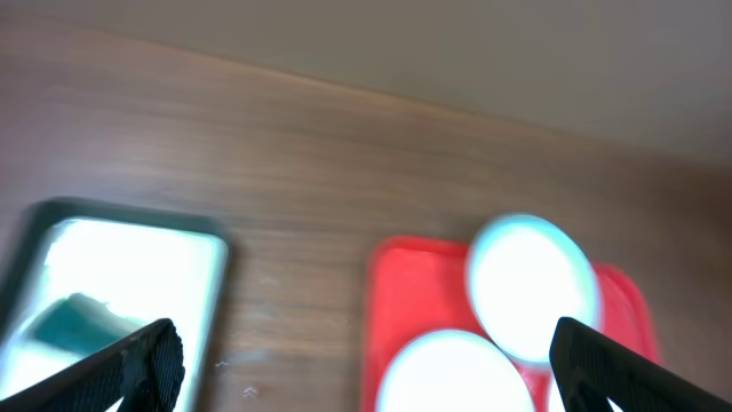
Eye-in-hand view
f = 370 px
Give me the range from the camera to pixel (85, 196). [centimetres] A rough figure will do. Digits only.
41
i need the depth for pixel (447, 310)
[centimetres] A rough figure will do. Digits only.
46
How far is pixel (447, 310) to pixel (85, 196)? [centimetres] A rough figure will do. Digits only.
44
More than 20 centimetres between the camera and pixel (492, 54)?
Yes
